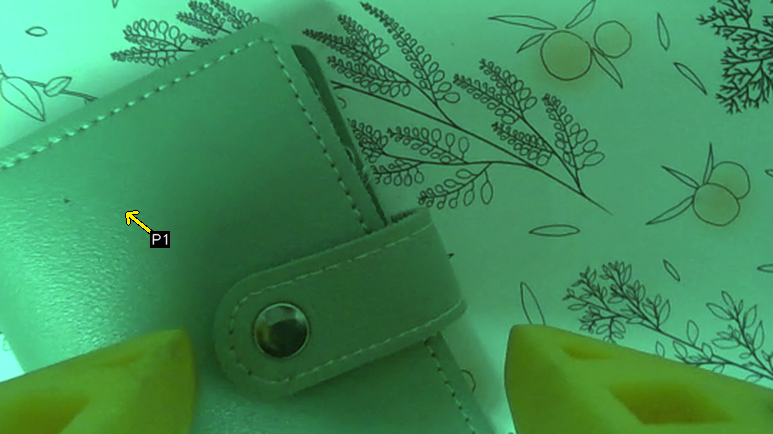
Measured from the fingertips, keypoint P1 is 4.6cm away.
